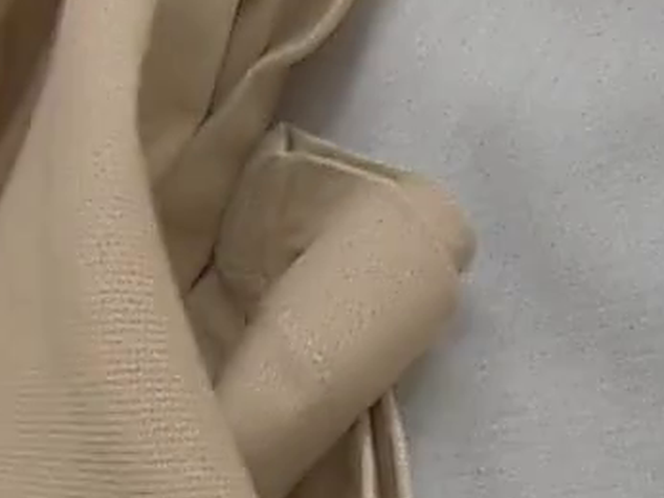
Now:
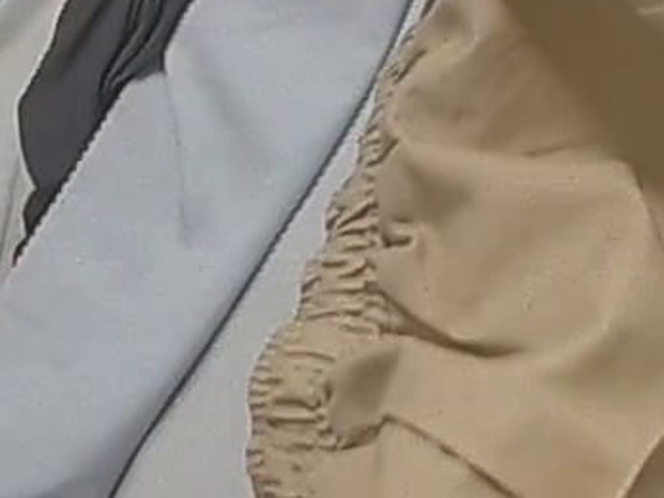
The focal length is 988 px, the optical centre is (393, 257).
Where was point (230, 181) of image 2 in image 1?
out of view
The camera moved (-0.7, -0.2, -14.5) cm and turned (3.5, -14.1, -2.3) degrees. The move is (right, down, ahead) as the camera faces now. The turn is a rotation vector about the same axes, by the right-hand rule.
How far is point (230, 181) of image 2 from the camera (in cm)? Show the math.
Same point in image 1: out of view, so can't triangulate
Estimated depth ≈ 40.0 cm
